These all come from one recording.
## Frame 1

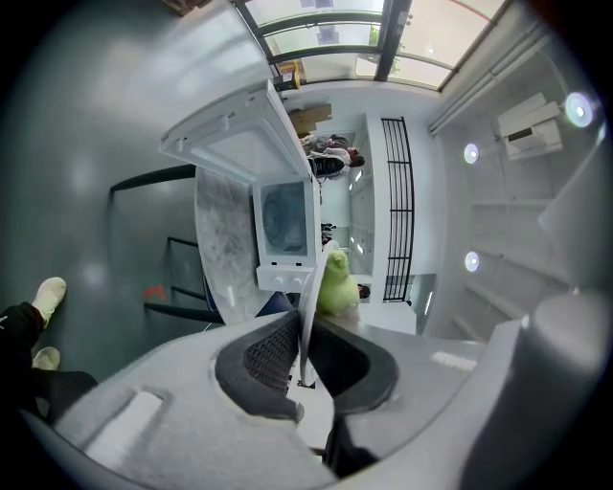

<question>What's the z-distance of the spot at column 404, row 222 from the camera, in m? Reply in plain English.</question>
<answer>The estimated depth of the spot at column 404, row 222 from the camera is 4.04 metres.</answer>
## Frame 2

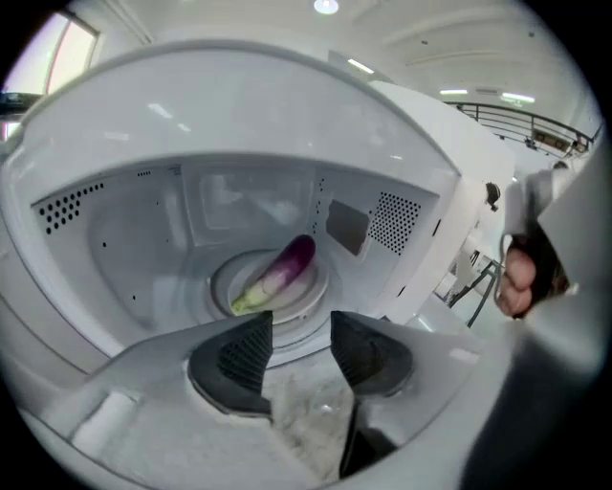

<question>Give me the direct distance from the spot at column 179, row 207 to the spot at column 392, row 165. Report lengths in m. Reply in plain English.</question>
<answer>The spot at column 392, row 165 lies at a distance from the spot at column 179, row 207 of about 0.32 metres.</answer>
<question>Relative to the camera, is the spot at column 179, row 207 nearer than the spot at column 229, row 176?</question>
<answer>yes</answer>
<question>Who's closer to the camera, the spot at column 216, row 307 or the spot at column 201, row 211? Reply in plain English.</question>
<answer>Depth-wise, of the spot at column 216, row 307 and the spot at column 201, row 211, the nearer is the spot at column 216, row 307.</answer>
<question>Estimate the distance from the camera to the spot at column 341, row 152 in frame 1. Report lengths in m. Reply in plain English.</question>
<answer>The spot at column 341, row 152 in frame 1 sits 1.93 metres from the camera.</answer>
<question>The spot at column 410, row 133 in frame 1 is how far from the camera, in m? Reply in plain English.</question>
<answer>The spot at column 410, row 133 in frame 1 is at a depth of 3.48 metres.</answer>
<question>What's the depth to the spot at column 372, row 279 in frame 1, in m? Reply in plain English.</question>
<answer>Looking through the camera, the spot at column 372, row 279 in frame 1 is about 4.48 metres away.</answer>
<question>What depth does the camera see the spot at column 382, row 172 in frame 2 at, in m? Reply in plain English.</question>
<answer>The range from the camera to the spot at column 382, row 172 in frame 2 is 0.07 metres.</answer>
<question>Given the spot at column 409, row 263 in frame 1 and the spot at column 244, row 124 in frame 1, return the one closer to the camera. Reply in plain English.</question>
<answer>In the comparison between the spot at column 409, row 263 in frame 1 and the spot at column 244, row 124 in frame 1, the closer to the camera is the spot at column 244, row 124 in frame 1.</answer>
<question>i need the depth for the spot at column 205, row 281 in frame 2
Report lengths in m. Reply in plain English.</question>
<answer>Seen from the camera, the spot at column 205, row 281 in frame 2 lies at a depth of 0.20 metres.</answer>
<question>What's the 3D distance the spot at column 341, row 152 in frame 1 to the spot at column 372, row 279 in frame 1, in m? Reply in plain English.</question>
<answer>The spot at column 341, row 152 in frame 1 and the spot at column 372, row 279 in frame 1 sit about 4.00 metres from each other.</answer>
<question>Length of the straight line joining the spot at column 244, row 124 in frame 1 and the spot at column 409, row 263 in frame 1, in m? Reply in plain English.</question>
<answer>distance from the spot at column 244, row 124 in frame 1 to the spot at column 409, row 263 in frame 1 is roughly 5.42 metres</answer>
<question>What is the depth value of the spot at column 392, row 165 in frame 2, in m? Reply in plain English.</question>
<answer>Looking through the camera, the spot at column 392, row 165 in frame 2 is about 0.07 metres away.</answer>
